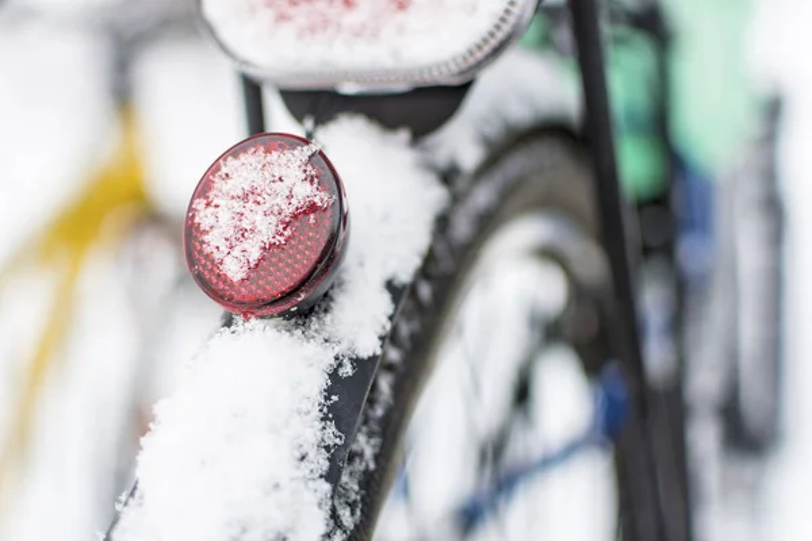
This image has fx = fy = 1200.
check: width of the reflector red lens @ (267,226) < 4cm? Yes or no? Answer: no
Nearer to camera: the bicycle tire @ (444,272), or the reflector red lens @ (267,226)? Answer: the reflector red lens
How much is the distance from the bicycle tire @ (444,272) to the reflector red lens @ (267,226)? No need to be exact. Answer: ~9cm
